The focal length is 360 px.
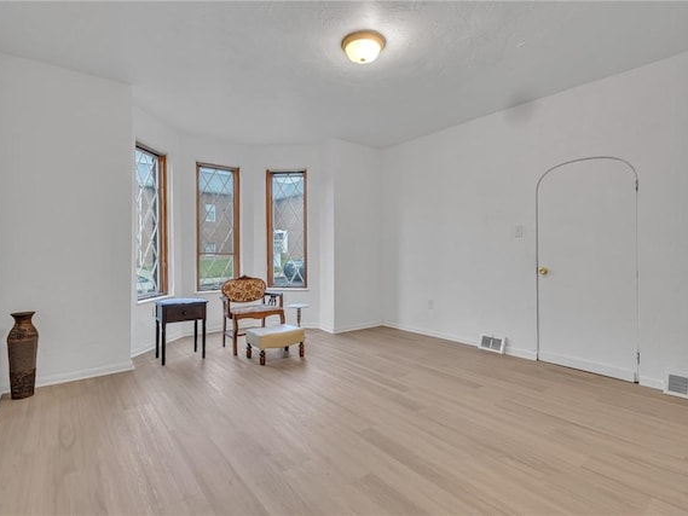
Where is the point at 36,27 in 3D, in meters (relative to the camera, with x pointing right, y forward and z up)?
(-2.21, 2.60, 1.66)

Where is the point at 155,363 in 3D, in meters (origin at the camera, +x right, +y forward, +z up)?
(-1.99, 3.82, -1.11)

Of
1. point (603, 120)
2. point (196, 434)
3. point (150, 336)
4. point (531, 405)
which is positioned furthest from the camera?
point (150, 336)

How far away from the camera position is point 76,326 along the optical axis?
3.25m

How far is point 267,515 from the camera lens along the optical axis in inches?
63.4

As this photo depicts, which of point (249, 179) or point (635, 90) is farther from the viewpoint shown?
point (249, 179)

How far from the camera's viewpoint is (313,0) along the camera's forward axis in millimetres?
2325

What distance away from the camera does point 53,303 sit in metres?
3.14

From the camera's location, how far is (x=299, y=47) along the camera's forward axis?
2849 mm

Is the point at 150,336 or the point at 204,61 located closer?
the point at 204,61

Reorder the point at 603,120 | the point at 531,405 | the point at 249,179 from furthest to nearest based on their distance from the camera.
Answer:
the point at 249,179 > the point at 603,120 > the point at 531,405

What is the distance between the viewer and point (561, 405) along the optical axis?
2794mm

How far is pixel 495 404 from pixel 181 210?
439 centimetres

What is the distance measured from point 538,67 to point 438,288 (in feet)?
9.07

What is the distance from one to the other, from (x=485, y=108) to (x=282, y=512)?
422 centimetres

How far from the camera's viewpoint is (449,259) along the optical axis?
4844mm

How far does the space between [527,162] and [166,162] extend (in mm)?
4393

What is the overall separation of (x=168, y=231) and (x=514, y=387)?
4340mm

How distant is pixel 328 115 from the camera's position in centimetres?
433

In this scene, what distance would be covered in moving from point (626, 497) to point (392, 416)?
4.33 feet

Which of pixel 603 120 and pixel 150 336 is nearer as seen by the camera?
pixel 603 120

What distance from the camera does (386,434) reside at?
2.34 m

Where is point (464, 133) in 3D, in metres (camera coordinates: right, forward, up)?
(1.53, 4.63, 1.58)
